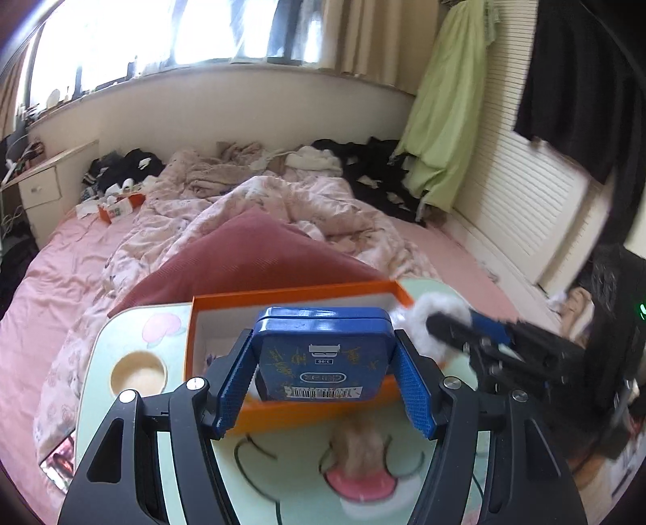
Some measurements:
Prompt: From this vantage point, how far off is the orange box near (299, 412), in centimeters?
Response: 17.8 cm

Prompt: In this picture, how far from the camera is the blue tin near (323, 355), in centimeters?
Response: 10.3 cm

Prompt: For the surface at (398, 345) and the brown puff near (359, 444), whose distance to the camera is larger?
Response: the brown puff near (359, 444)

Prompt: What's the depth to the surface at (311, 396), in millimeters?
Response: 116 mm

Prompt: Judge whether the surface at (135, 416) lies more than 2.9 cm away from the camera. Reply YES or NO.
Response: YES

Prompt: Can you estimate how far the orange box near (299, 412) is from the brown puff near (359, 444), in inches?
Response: 2.9 in

